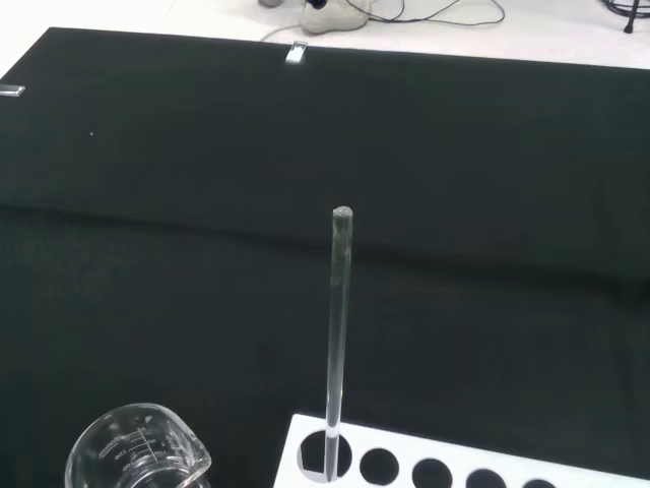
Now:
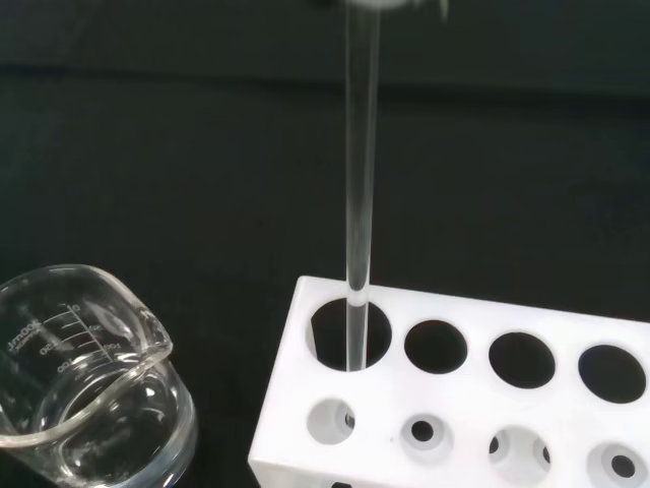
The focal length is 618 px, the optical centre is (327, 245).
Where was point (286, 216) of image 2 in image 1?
[283, 345]
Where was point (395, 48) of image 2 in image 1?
[368, 209]
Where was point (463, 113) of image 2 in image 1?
[417, 267]
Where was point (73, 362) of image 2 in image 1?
[133, 463]
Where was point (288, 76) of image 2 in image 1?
[287, 229]
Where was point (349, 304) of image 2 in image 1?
[327, 435]
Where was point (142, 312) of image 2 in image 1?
[192, 438]
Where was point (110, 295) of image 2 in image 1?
[169, 424]
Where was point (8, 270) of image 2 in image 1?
[73, 383]
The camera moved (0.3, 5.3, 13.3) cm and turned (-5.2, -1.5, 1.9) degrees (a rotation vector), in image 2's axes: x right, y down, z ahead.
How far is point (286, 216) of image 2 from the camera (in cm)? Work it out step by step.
Same point in image 1: (283, 345)
Lens distortion: small
Without the rotation = (283, 345) rotated by (5.2, 1.5, -1.9) degrees = (302, 289)
Disparity in y = 289 - 216 = 73 px
Pixels from centre = 289 - 245 = 44 px
Depth = (focal length · move down - pixels from centre · move ahead) / disparity = (618 · 5.3 - 44 · 13.3) / 73 = (3275.4 - 585.2) / 73 = 2690.2 / 73 = 36.9 cm
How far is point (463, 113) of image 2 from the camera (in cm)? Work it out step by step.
Same point in image 1: (417, 267)
Lens distortion: small
Without the rotation = (417, 267) rotated by (5.2, 1.5, -1.9) degrees = (433, 208)
Disparity in y = 208 - 113 = 95 px
Pixels from centre = 208 - 245 = -37 px
Depth = (focal length · move down - pixels from centre · move ahead) / disparity = (618 · 5.3 - (-37) · 13.3) / 95 = (3275.4 - (-492.1)) / 95 = 3767.5 / 95 = 39.7 cm
